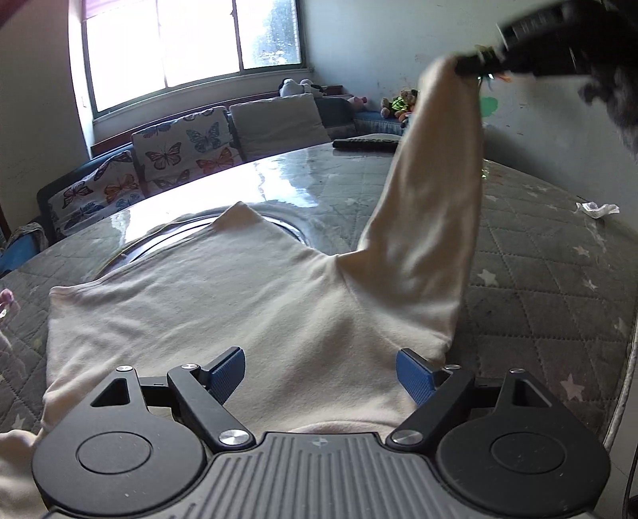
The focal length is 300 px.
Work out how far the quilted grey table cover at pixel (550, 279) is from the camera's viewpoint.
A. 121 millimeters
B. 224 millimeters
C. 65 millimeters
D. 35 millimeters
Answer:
B
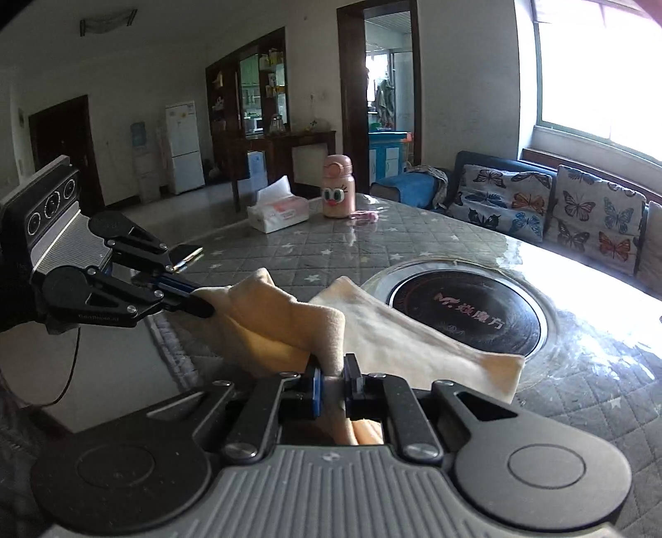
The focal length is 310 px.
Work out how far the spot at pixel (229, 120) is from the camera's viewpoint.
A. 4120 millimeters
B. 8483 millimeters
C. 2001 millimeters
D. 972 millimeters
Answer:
A
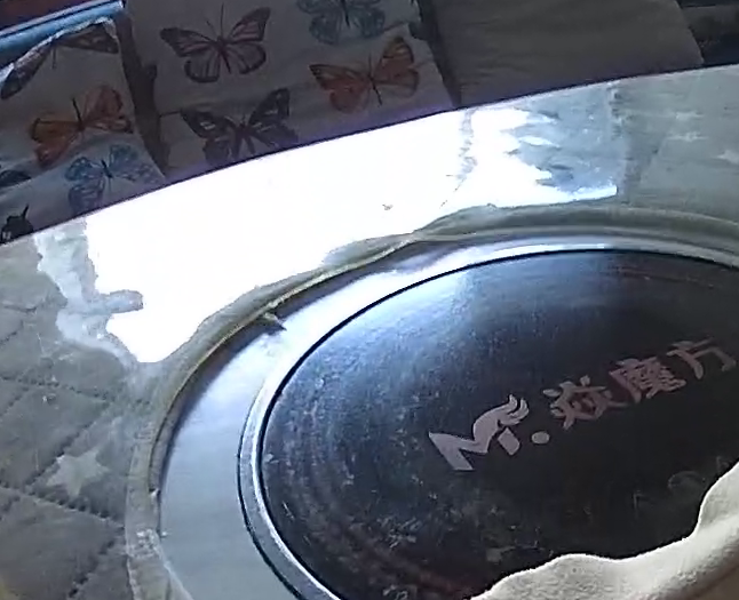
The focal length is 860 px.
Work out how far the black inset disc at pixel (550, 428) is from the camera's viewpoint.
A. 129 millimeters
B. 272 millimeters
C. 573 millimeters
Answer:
B
